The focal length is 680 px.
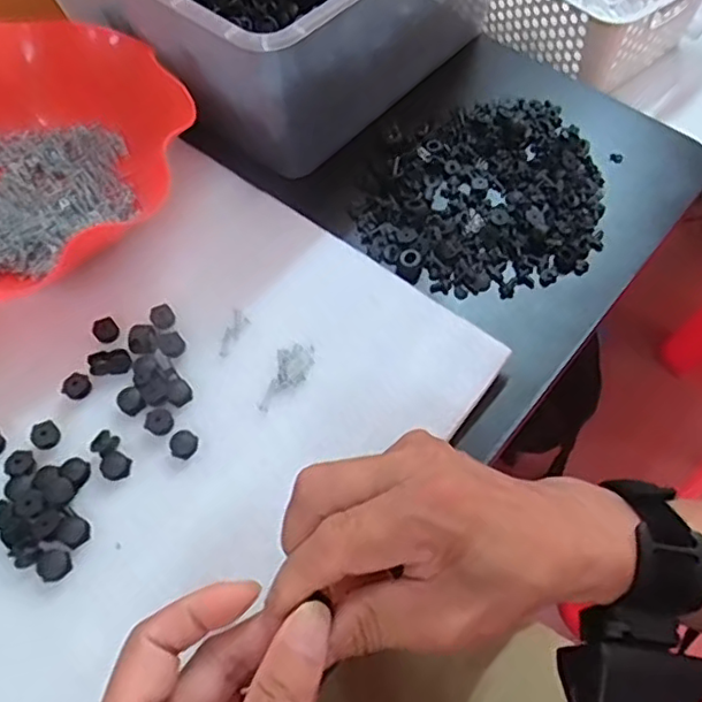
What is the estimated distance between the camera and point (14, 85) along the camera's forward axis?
479 millimetres

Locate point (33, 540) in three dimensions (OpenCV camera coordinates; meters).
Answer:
(-0.149, 0.087, 0.360)

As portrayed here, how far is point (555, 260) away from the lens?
1.420ft

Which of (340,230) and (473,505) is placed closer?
(473,505)

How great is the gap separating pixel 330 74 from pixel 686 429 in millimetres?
1043

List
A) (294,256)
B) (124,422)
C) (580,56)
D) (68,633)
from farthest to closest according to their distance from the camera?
(580,56)
(294,256)
(124,422)
(68,633)

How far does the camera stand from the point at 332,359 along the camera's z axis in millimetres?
400

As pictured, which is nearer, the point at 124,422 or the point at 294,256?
the point at 124,422

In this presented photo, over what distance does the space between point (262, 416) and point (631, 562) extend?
20.0cm

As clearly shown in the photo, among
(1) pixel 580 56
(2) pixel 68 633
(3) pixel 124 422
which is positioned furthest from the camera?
(1) pixel 580 56

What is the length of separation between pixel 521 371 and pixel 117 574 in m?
0.236

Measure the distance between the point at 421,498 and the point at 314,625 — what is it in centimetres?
6.0

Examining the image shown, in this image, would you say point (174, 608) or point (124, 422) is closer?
point (174, 608)

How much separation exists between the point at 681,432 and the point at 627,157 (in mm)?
872

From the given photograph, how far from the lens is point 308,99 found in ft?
1.377

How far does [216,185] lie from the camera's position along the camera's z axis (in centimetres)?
46.9

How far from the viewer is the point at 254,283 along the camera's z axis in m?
0.426

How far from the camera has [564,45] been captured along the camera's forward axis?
1.976ft

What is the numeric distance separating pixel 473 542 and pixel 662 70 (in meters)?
0.621

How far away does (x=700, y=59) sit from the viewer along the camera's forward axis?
67.1 centimetres

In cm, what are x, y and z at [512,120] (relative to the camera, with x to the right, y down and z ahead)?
(12.2, -17.4, 48.4)

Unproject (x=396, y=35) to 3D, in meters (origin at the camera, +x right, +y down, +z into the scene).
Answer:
(0.031, -0.222, 0.449)

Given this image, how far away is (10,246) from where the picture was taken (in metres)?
0.439
